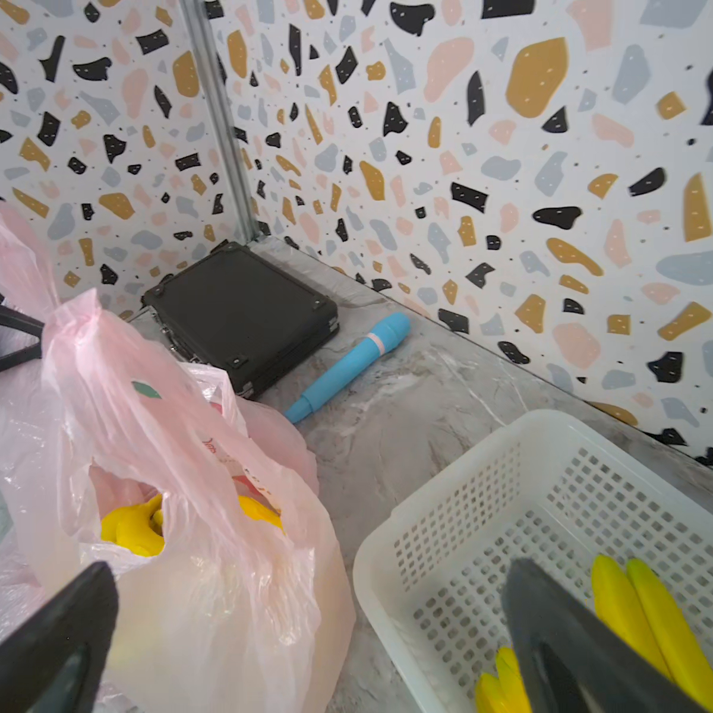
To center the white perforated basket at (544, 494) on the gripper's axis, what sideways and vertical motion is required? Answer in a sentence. The in-plane displacement from the gripper axis to the white perforated basket at (544, 494) amounts to 244 mm to the right and 225 mm down.
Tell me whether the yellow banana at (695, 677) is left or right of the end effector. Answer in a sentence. With respect to the fingers, the yellow banana at (695, 677) is located on the right.
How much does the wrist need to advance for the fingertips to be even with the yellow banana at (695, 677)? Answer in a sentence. Projected onto the approach axis, the distance from the fingertips to the yellow banana at (695, 677) comes to 105 mm.
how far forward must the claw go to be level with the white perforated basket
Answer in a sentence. To be level with the white perforated basket, the gripper must still advance 257 mm.
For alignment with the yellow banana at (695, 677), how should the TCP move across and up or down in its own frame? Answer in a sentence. In gripper coordinates, pointing the fingers straight at the yellow banana at (695, 677) calls for a shift of 284 mm to the right and 245 mm down.
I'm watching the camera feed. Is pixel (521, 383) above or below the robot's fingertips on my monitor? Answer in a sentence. In the picture, pixel (521, 383) is above the robot's fingertips.
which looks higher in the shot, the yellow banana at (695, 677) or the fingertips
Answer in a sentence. The fingertips are higher in the shot.
